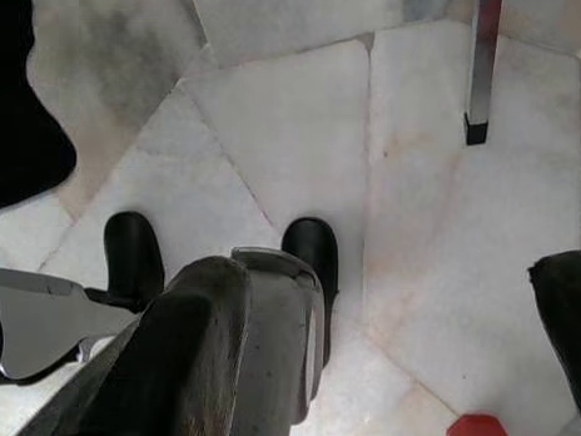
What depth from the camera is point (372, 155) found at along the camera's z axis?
606 millimetres

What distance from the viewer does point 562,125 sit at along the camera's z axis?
566 millimetres

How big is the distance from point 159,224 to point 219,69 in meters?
0.211

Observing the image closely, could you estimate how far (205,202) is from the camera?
2.122 feet

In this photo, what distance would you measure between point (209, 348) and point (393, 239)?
1.819 feet

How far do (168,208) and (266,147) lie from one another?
150mm

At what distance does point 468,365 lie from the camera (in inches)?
23.78

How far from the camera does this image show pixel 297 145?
2.035 ft

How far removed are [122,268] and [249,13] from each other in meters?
0.349

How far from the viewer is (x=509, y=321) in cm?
59.1

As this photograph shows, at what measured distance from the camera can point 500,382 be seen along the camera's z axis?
0.597 meters

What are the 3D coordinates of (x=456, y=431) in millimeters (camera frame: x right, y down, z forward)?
(199, 256, 590)

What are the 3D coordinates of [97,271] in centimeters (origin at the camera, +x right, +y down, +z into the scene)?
(-25.5, 7.1, 68.4)

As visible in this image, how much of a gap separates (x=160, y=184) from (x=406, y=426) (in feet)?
1.434

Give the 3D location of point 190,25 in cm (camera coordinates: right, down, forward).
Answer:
(-12.2, -23.7, 63.1)

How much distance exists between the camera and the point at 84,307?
18.82 inches

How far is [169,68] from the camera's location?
2.103 feet

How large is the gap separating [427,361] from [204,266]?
57.8 centimetres
